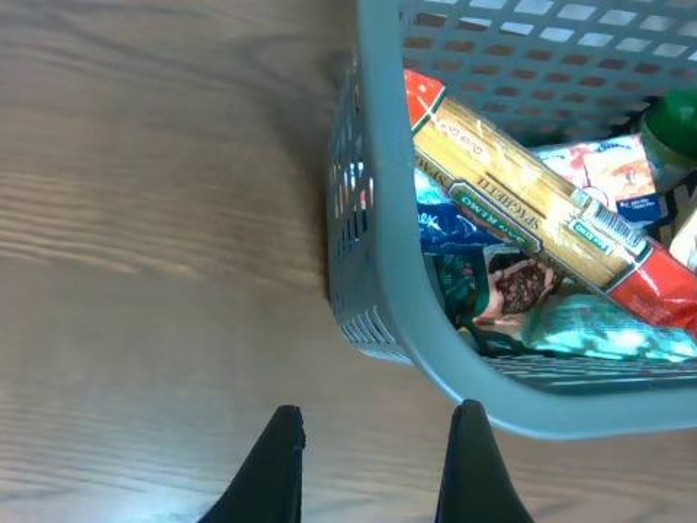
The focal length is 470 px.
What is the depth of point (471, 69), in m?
0.379
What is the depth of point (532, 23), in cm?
33.5
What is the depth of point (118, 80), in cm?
46.3
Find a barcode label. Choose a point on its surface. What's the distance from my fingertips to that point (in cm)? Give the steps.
Where the fingertips would meet: at (302, 430), depth ≈ 9.5 cm
Barcode label: at (600, 217), depth ≈ 32.1 cm
Ahead = object depth - fingertip depth = 32.1 - 9.5 = 22.6 cm
Right of the fingertips ≈ 20.2 cm
Down from the fingertips ≈ -6.5 cm
Straight-line distance = sqrt(ahead^2 + right^2 + down^2) = sqrt(22.6^2 + 20.2^2 + (-6.5)^2) = 31.0 cm
